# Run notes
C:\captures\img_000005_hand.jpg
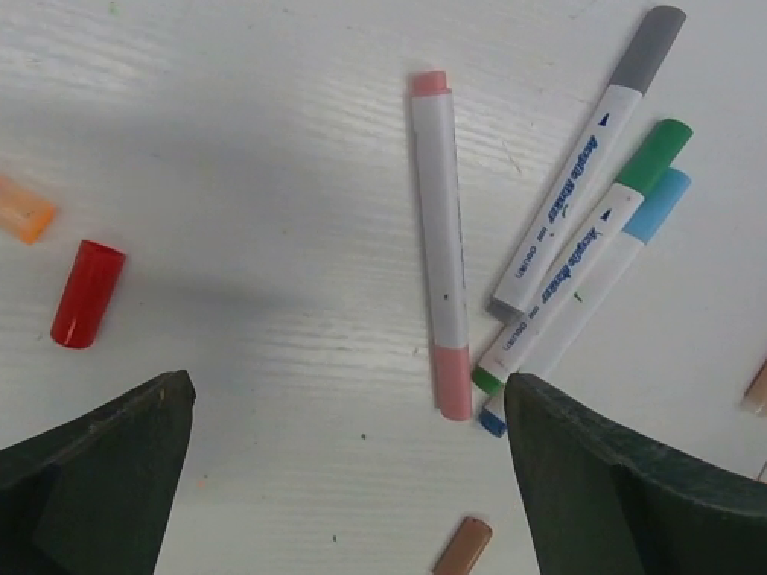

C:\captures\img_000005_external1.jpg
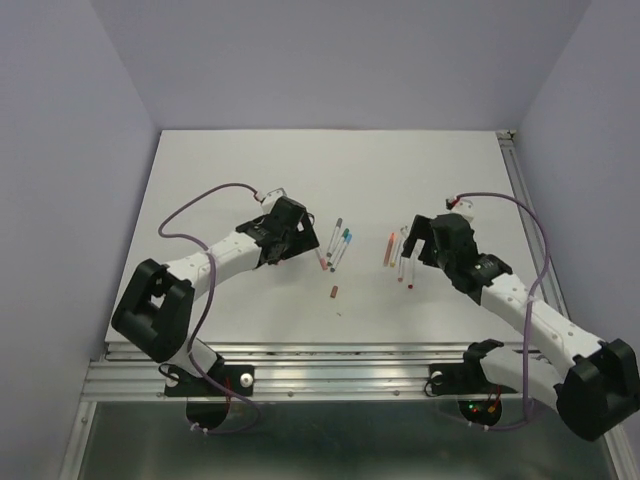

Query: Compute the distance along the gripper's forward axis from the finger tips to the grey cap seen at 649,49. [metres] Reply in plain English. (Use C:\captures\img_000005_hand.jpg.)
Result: 0.120 m more.
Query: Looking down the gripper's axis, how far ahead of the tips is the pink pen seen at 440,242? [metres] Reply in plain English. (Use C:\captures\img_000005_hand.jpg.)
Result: The pink pen seen at 440,242 is 0.068 m ahead.
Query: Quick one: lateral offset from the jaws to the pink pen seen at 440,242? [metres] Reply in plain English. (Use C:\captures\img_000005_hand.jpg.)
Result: About 0.030 m right, I think.
